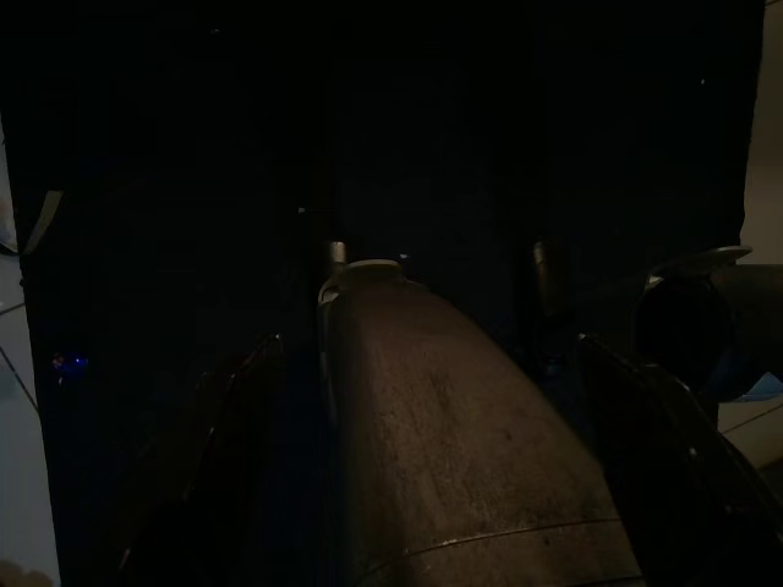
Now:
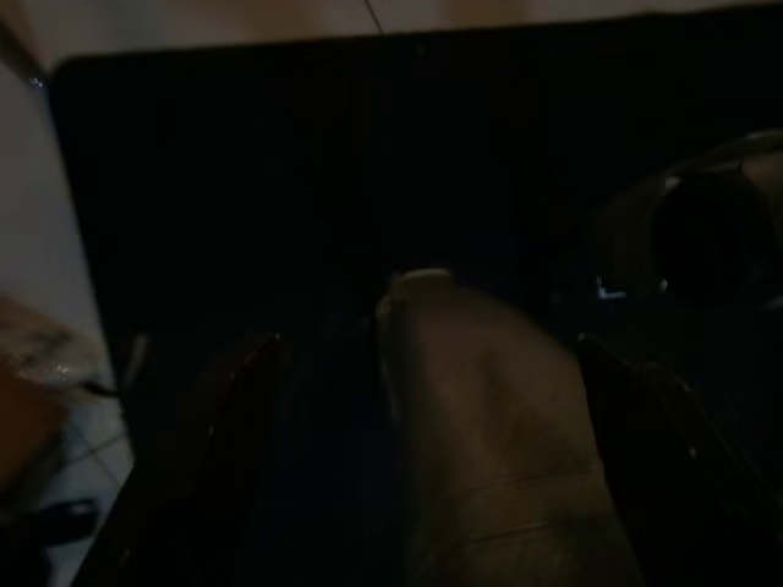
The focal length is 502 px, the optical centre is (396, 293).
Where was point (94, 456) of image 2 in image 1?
out of view
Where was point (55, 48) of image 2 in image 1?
out of view
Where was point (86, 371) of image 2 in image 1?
out of view
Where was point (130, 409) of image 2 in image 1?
[33, 273]
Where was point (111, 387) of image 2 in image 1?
[12, 244]
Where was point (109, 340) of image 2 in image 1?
[17, 194]
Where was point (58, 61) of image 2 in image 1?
out of view
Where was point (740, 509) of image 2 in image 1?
on the gripper
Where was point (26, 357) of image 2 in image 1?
out of view
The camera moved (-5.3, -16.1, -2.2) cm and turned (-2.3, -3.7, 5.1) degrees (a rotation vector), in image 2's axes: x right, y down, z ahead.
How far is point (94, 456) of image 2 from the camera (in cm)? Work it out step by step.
In image 1: out of view, so can't triangulate
Estimated depth: about 65.3 cm
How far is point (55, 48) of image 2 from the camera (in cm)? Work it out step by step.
In image 1: out of view, so can't triangulate
Estimated depth: about 58.8 cm
